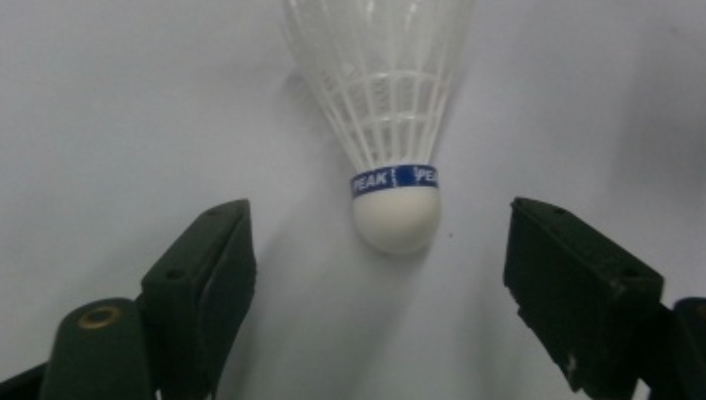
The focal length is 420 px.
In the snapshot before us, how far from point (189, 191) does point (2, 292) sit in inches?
2.07

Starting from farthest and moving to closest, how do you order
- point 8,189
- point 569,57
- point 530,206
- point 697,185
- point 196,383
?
point 569,57 > point 697,185 > point 8,189 > point 530,206 > point 196,383

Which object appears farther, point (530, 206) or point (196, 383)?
point (530, 206)

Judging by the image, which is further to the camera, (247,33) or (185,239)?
(247,33)

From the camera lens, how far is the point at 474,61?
0.186 m

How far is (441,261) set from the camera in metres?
0.136

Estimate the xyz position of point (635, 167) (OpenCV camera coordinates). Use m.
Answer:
(0.117, -0.013, 0.177)

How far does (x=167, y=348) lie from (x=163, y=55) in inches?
4.73

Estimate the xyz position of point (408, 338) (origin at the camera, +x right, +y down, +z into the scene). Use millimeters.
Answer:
(16, 40, 121)

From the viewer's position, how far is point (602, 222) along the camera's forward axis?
15.9cm

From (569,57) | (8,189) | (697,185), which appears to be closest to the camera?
(8,189)

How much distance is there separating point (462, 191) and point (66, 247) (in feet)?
0.409

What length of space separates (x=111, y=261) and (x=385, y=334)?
0.079 metres

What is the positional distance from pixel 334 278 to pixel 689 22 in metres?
0.260

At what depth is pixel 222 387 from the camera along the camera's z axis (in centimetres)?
10.4

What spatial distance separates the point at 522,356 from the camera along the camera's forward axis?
127 millimetres

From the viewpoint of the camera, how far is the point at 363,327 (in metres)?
0.120

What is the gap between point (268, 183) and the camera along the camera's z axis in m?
0.134

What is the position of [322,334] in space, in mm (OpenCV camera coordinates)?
(-8, 37, 116)

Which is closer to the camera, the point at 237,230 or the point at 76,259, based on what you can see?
the point at 237,230

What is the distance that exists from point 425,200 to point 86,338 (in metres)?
0.083

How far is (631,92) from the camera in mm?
201

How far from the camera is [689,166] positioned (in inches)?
7.31
